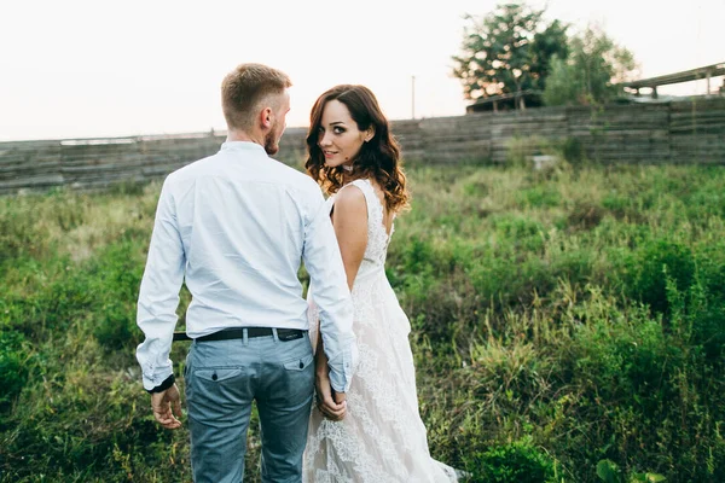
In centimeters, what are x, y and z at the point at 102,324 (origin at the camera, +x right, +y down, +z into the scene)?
(-243, 77, 486)

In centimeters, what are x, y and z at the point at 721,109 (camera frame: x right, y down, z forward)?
(866, -319, 1254)

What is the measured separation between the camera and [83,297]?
216 inches

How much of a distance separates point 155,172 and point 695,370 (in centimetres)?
1522

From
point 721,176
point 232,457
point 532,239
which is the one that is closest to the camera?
point 232,457

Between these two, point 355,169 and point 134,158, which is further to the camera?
point 134,158

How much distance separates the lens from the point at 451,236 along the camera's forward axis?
7.49 m

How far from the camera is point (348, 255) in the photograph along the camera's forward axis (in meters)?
2.29

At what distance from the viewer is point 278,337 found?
6.39 ft

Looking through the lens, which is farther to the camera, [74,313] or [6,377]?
[74,313]

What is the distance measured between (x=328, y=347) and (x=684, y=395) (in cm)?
252

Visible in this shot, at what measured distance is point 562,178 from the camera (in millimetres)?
11242

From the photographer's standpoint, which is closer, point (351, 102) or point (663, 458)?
point (351, 102)

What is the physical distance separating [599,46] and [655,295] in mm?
16887

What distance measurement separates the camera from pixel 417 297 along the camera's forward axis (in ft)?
17.3

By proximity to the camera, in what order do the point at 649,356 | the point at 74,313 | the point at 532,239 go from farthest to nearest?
the point at 532,239, the point at 74,313, the point at 649,356

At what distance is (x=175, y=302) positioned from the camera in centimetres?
199

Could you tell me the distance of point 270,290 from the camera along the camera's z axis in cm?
197

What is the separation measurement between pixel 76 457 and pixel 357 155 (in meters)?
2.59

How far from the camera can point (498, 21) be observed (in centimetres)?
3612

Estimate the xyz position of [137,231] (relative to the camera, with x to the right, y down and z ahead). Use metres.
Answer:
(-3.67, -0.17, 8.48)

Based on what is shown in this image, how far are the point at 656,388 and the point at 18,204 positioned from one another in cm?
1102

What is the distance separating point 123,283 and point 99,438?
257 cm
